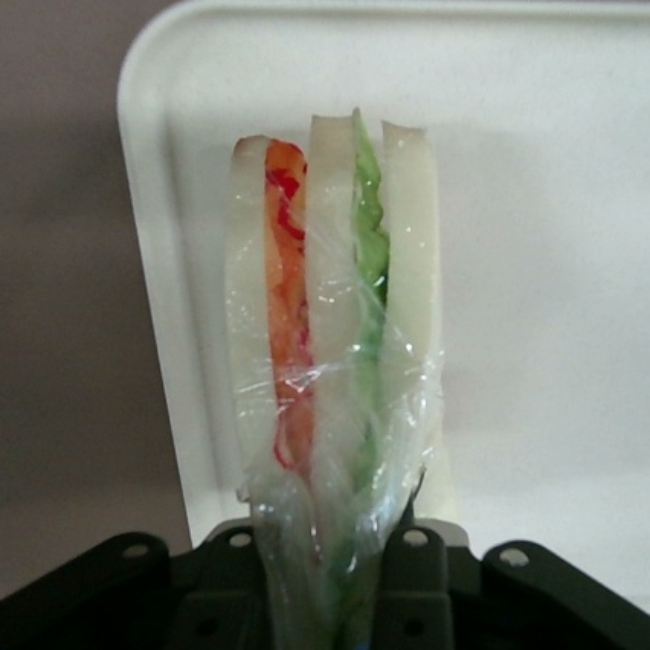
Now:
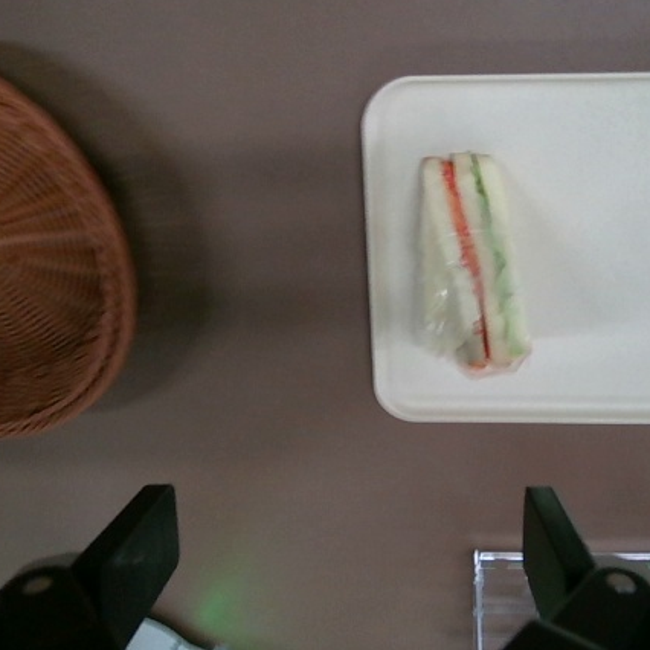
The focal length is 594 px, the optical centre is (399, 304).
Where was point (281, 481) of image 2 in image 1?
out of view
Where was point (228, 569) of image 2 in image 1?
out of view
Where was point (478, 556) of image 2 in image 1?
out of view
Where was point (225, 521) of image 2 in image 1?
out of view
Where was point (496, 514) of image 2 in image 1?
out of view
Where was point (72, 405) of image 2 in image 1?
out of view
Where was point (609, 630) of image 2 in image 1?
on the gripper
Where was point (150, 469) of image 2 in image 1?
out of view
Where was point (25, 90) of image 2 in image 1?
out of view
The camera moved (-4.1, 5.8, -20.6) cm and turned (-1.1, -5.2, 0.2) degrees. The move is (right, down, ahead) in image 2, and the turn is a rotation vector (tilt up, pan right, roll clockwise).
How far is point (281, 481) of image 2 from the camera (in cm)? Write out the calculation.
Same point in image 1: out of view, so can't triangulate
Depth: about 53.4 cm
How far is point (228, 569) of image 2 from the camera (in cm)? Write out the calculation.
Same point in image 1: out of view, so can't triangulate
Depth: about 58.5 cm
